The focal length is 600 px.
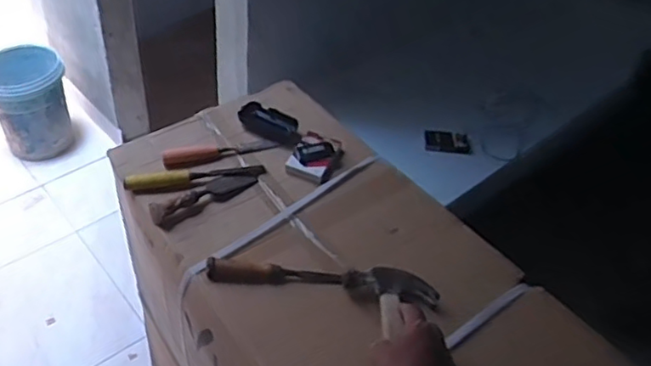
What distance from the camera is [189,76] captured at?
215.3 centimetres

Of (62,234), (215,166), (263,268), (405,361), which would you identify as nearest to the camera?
(405,361)

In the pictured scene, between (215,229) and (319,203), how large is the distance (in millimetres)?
192

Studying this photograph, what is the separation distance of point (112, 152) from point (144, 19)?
1.171 m

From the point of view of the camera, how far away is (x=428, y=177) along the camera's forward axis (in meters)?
1.426

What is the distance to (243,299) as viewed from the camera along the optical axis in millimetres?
825

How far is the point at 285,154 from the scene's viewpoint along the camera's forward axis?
1.039 metres

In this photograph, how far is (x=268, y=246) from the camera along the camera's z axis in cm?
92.1

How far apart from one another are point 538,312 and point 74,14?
184.9 cm

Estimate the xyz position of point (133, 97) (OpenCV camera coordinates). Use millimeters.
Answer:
(-739, -331, 2226)

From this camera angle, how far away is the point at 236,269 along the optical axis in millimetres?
849

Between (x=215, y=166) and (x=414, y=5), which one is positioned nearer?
(x=215, y=166)

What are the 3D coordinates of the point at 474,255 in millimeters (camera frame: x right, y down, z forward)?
(212, 105, 941)

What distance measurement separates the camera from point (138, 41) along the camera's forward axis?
2086 millimetres

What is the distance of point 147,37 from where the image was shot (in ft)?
6.814

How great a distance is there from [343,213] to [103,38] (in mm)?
1341

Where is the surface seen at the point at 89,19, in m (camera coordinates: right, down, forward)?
(-0.817, -0.569, 1.968)

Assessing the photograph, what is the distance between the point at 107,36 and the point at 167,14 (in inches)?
9.60

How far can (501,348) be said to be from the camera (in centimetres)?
89.2

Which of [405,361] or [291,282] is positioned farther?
[291,282]

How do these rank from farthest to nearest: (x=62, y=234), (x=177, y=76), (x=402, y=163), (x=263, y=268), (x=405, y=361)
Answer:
(x=177, y=76) → (x=62, y=234) → (x=402, y=163) → (x=263, y=268) → (x=405, y=361)

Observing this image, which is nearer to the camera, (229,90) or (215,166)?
(215,166)

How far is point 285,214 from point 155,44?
1.352 m
